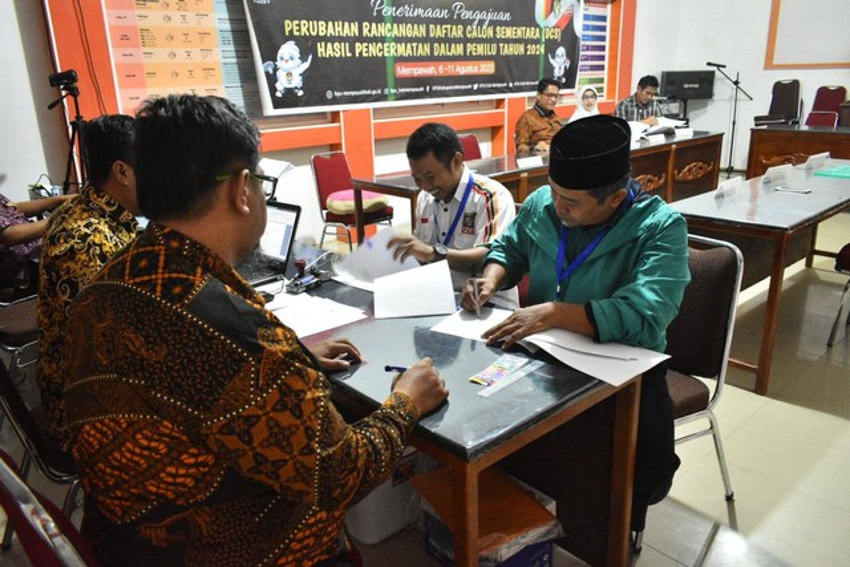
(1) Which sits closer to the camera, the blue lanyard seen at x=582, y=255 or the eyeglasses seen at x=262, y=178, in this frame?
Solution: eyeglasses
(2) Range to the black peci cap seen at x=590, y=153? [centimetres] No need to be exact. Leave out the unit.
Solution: 192
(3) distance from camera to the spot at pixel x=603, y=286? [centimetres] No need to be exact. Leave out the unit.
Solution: 200
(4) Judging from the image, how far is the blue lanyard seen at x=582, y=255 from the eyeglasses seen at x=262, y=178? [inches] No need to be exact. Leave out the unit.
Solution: 35
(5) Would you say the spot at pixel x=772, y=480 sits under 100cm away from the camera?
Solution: no
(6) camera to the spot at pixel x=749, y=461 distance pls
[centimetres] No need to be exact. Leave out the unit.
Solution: 260
